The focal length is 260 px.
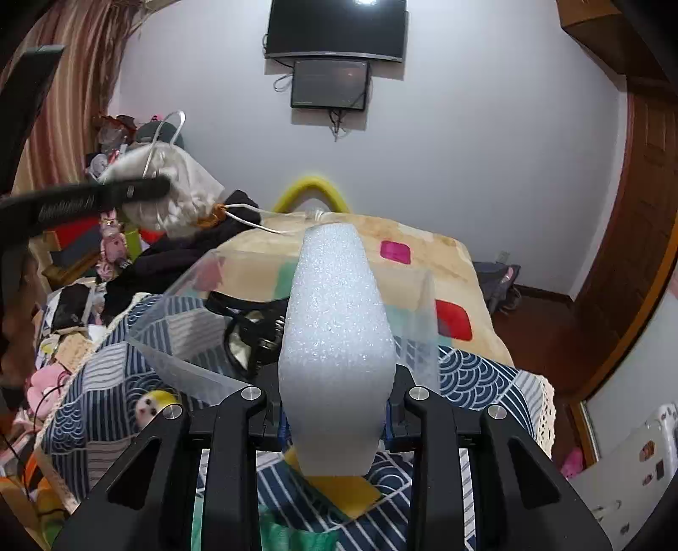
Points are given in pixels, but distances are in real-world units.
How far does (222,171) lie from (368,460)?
170.2cm

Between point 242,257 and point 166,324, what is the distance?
11.7 cm

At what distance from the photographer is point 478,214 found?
1.350 metres

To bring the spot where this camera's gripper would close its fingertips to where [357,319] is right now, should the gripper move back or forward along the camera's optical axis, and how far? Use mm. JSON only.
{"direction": "back", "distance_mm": 54}

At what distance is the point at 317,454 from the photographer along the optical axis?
0.084 meters

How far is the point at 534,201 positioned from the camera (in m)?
1.210

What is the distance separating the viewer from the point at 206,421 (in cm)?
6.7

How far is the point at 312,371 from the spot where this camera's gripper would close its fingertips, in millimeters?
65

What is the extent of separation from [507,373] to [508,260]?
63.72 inches

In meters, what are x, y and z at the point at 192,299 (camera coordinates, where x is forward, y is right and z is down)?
(0.265, -0.157, 0.020)

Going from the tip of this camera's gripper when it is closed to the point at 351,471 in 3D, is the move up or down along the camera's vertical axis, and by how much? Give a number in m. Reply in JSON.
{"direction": "down", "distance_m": 0.050}

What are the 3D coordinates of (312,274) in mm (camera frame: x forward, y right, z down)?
(100, -7, -3)

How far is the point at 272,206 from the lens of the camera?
1.534 meters

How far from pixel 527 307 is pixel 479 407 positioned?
1.764m

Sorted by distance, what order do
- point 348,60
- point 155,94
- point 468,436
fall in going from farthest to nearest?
point 155,94, point 348,60, point 468,436

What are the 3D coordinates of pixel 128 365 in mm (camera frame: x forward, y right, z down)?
(230, -242, 99)

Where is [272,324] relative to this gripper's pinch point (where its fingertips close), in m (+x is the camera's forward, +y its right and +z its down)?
(0.066, -0.046, -0.004)

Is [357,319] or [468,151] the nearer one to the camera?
[357,319]

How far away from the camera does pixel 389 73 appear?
1013 mm

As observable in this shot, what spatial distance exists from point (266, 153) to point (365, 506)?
61.87 inches

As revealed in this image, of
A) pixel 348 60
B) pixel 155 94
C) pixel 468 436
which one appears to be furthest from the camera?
pixel 155 94

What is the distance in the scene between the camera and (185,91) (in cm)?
114.6

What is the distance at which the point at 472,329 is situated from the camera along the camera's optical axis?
0.473m

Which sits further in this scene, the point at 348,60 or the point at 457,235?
the point at 457,235

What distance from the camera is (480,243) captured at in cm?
144.9

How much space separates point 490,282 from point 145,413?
1.582 m
